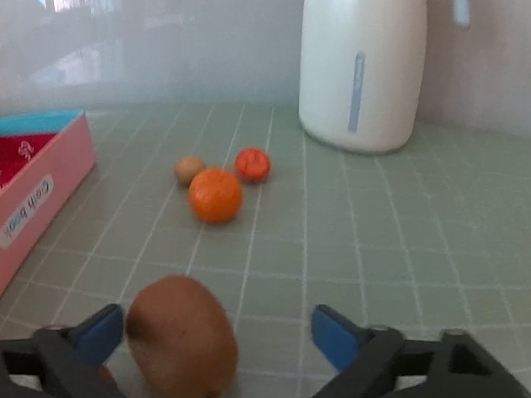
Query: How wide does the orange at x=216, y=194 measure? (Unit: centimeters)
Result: 3.7 cm
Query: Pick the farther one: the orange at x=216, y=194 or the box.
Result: the box
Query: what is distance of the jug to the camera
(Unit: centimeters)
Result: 23.7 cm
